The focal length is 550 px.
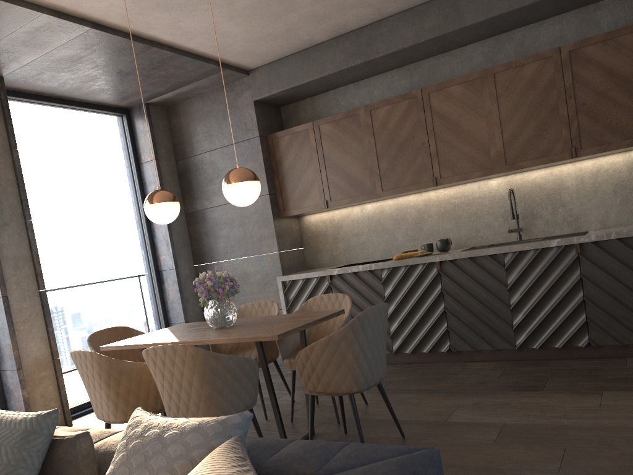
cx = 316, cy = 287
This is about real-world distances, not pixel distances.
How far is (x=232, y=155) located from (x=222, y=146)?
167 millimetres

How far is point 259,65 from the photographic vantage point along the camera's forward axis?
17.8ft

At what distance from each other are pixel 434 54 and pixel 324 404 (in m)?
3.31

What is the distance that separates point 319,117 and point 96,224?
2.54 meters

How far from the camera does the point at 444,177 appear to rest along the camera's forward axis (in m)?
4.83

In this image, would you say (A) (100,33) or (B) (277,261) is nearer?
(A) (100,33)

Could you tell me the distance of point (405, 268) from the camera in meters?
4.89

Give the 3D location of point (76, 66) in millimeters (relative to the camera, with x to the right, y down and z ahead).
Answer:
(-2013, -1857, 4589)

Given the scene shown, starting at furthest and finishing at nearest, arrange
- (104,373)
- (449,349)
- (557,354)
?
1. (449,349)
2. (557,354)
3. (104,373)

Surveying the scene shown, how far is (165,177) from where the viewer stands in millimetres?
6034

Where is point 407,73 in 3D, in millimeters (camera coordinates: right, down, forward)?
(869, -2035, 5201)

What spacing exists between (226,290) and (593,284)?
274 cm

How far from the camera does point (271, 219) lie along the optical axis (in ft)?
18.5

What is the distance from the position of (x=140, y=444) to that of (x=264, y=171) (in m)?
4.24

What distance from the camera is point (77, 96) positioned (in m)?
5.31

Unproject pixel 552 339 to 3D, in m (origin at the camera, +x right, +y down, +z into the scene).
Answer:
(1.89, 0.42, 4.36)

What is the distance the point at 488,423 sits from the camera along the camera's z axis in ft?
10.6

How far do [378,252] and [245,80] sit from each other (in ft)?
7.27

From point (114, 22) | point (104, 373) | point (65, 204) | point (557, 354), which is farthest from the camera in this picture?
point (65, 204)

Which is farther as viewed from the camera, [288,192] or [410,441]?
[288,192]

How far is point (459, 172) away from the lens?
4751mm

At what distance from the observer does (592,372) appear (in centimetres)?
388

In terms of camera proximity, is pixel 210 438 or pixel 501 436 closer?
pixel 210 438
